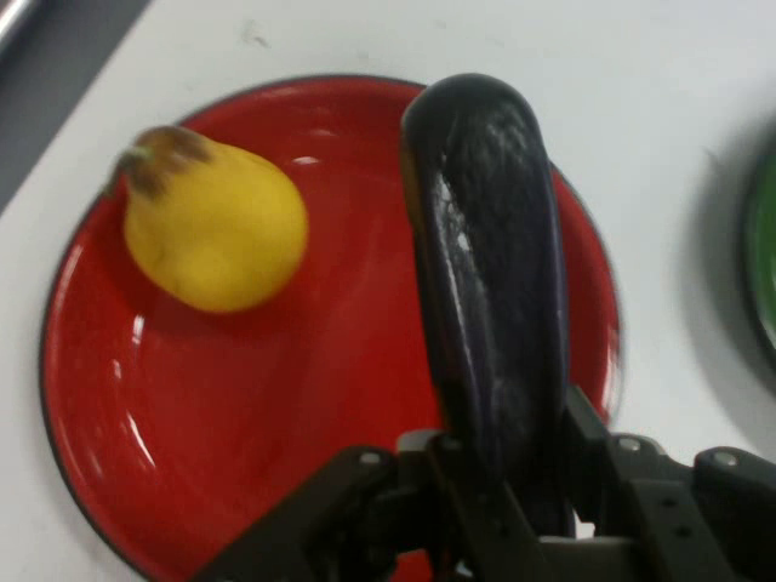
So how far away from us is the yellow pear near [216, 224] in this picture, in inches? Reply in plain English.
The yellow pear near [216, 224] is at a depth of 11.4 inches.
